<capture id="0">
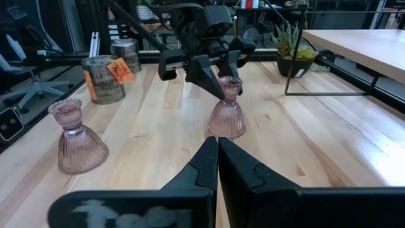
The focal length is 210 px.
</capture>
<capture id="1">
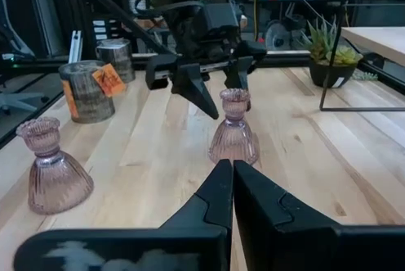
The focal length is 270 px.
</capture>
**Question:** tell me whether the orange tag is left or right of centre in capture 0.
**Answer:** Left

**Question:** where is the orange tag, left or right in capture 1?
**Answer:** Left

